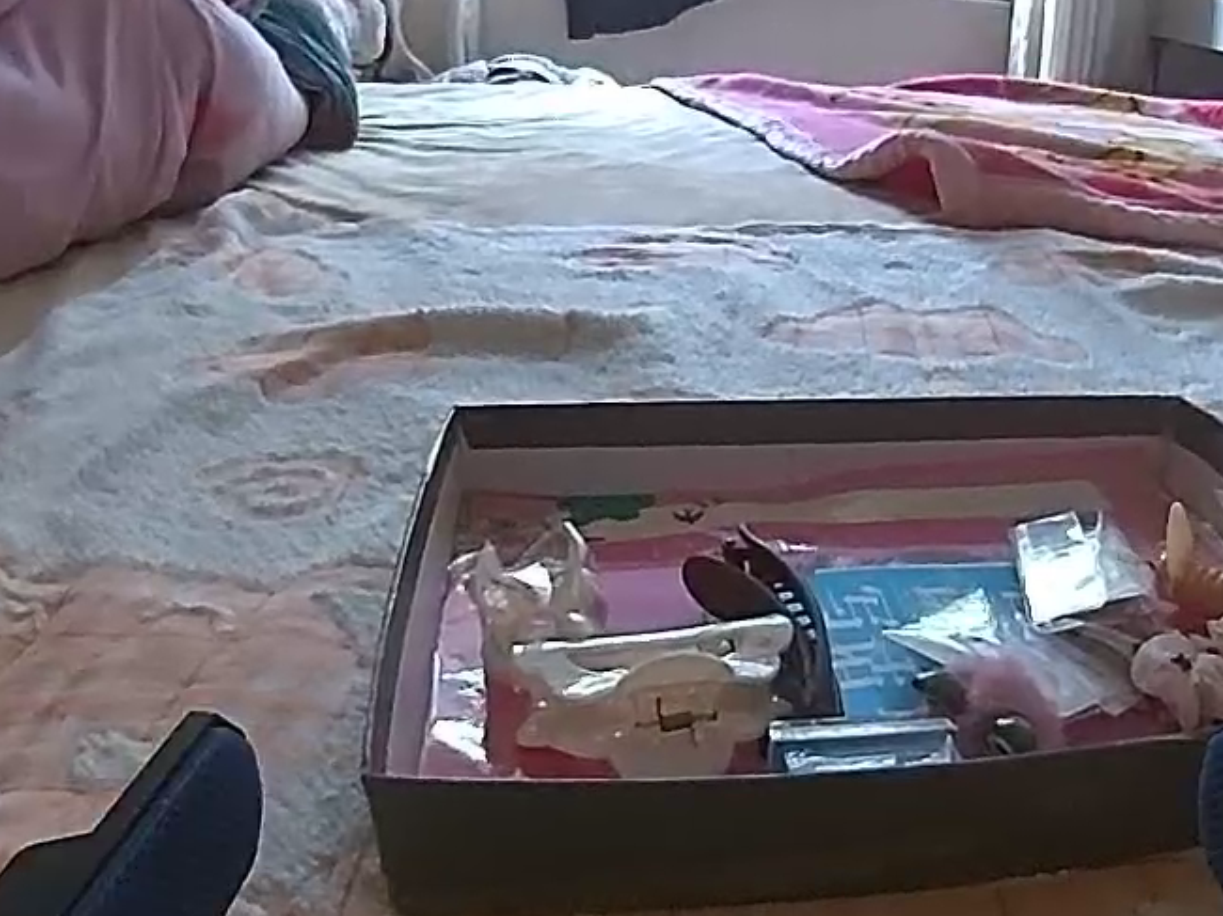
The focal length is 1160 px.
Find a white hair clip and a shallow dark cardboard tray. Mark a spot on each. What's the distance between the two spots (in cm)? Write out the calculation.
White hair clip: at (642, 683), depth ~ 28.0 cm
Shallow dark cardboard tray: at (725, 841), depth ~ 23.8 cm
Difference in the image plane ~ 3.3 cm
Depth difference = 28.0 - 23.8 = 4.2 cm
Total distance = sqrt(difference in the image plane**2 + depth difference**2) = sqrt(3.3**2 + 4.2**2) = 5.3 cm
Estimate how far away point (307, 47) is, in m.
1.186
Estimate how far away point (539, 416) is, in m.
0.441
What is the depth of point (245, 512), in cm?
42.9
